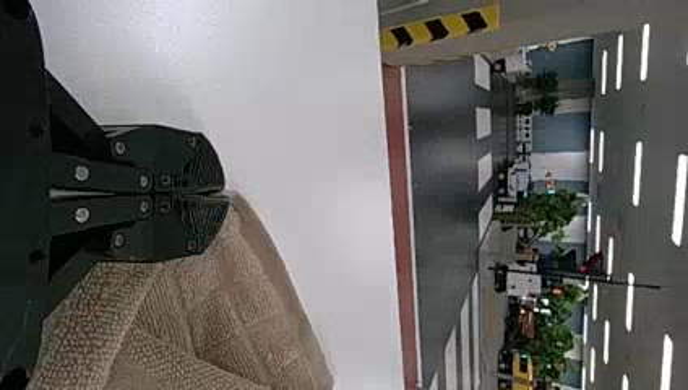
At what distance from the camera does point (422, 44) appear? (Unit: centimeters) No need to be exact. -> 202
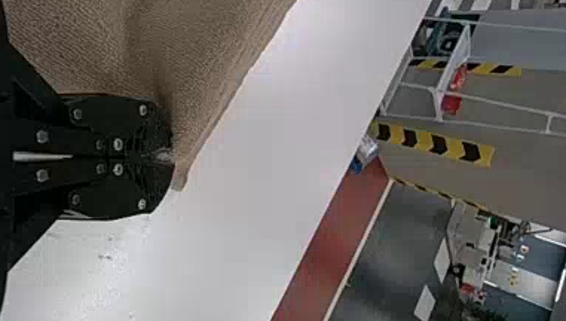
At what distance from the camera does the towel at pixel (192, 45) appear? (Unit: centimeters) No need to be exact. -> 20
